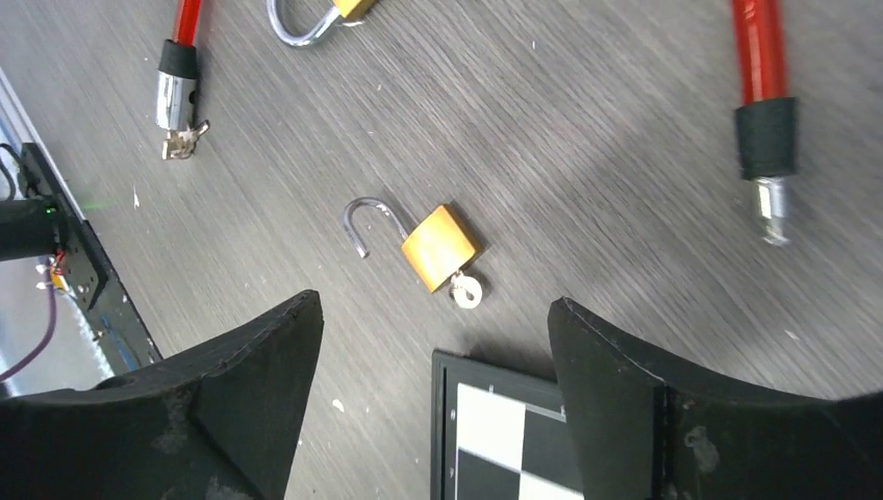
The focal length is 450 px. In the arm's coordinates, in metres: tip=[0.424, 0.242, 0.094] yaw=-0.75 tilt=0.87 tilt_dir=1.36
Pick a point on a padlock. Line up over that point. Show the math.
Padlock: pixel (439, 247)
Spot straight below the gripper: (525, 262)
Error right in the image ≈ -0.041 m
Error up in the image ≈ 0.006 m
Image right, in the arm's axes = (cos(yaw), sin(yaw)) = (cos(-0.75), sin(-0.75)) = (0.732, -0.682)
Image up, in the arm's axes = (-sin(yaw), cos(yaw)) = (0.682, 0.732)
Move = error right · image right + error up · image up = -0.041 · (0.732, -0.682) + 0.006 · (0.682, 0.732) = (-0.026, 0.032) m
Goal = tip + move = (0.424, 0.242) + (-0.026, 0.032) = (0.398, 0.274) m
Distance to move = √((-0.026)² + 0.032²) = 0.041 m
Lined up before moving (within 0.02 m)? 0.041 ≥ 0.02, so no
